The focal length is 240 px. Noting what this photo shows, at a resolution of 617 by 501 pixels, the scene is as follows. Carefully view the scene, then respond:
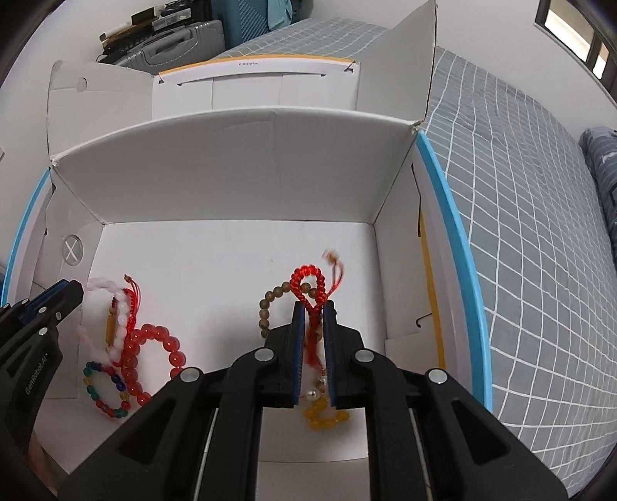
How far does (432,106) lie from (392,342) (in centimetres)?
51.9

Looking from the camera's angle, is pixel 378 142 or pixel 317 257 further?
pixel 317 257

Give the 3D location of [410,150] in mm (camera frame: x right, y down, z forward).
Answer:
(65, -69, 143)

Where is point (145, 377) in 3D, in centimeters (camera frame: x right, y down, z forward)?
(-15.2, 11.3, 14.9)

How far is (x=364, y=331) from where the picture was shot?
0.617ft

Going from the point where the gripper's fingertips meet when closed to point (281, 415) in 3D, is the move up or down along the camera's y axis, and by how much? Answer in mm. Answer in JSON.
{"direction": "down", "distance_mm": 92}

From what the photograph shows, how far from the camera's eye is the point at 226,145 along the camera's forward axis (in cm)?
14.5

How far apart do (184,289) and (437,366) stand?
0.21m

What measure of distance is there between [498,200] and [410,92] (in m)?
0.27

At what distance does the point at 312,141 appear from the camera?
14.7cm

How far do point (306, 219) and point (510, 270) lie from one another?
0.26m

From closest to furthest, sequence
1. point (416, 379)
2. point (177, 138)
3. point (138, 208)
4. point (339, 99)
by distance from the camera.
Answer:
1. point (416, 379)
2. point (177, 138)
3. point (138, 208)
4. point (339, 99)

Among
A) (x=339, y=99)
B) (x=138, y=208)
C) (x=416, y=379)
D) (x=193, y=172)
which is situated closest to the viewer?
(x=416, y=379)

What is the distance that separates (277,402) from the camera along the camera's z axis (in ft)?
0.21

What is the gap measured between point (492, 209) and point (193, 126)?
0.38 metres

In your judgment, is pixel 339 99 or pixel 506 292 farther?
pixel 339 99

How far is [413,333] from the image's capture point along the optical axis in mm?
140

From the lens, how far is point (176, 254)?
205mm

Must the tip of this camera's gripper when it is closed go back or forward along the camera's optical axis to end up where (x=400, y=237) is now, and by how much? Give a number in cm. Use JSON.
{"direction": "forward", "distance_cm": 4.0}

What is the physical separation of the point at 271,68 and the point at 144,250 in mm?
309

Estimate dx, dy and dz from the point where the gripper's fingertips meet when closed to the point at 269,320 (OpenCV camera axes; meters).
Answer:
(-0.038, 0.020, 0.057)

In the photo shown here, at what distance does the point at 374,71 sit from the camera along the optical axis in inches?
8.80

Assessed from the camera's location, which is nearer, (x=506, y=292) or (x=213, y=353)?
(x=213, y=353)

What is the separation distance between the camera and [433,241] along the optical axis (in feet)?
0.39

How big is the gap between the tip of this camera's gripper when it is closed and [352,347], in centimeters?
4.7

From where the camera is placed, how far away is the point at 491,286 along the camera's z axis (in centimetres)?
21.4

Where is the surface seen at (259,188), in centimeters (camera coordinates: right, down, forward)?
(-4.5, -5.2, 18.6)
